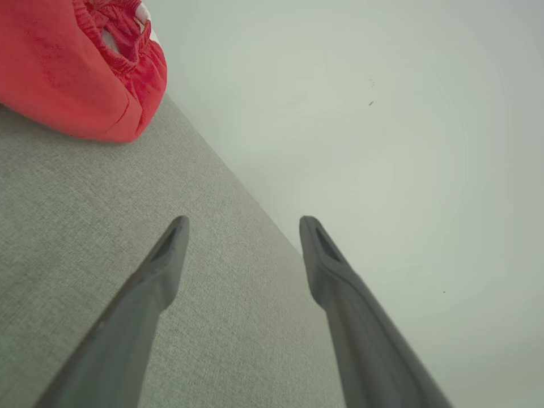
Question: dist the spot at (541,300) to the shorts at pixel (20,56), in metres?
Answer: Around 1.098 m, point to point.

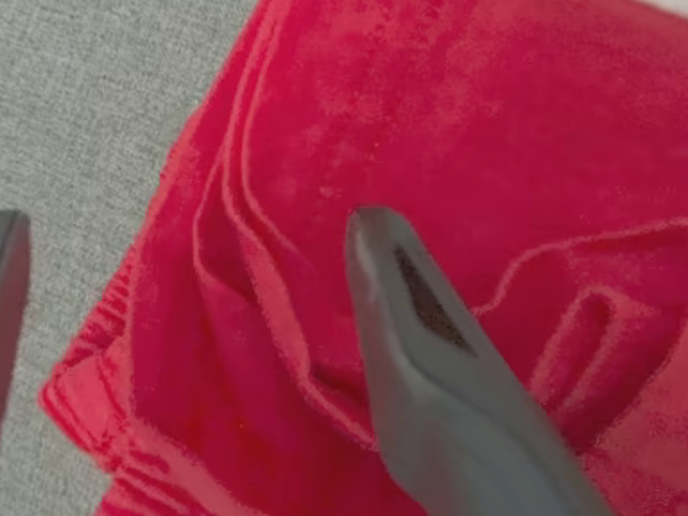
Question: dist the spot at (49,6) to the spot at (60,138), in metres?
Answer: Around 0.030 m, point to point.

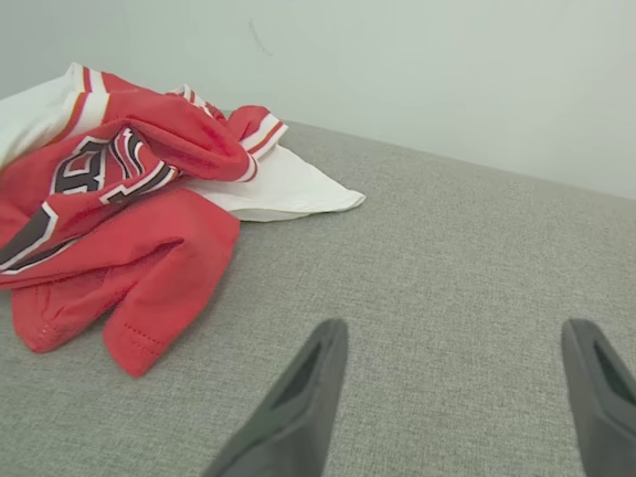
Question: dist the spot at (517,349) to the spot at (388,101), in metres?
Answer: Around 0.405 m, point to point.

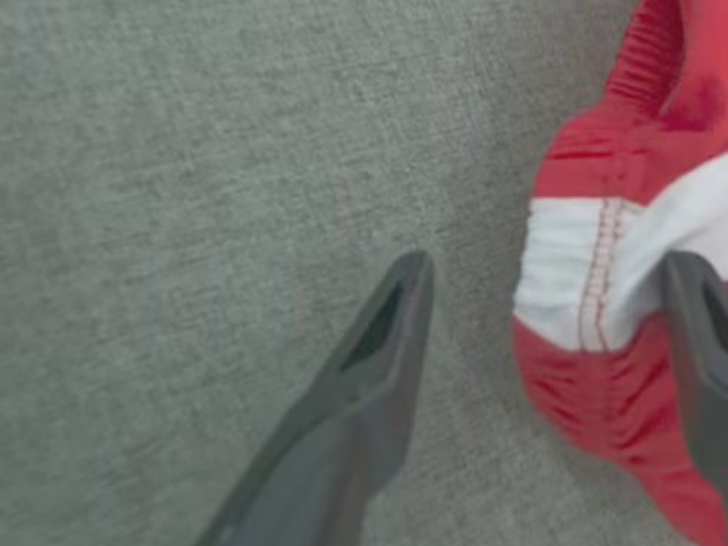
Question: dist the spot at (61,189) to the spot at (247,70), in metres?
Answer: Around 0.031 m, point to point.

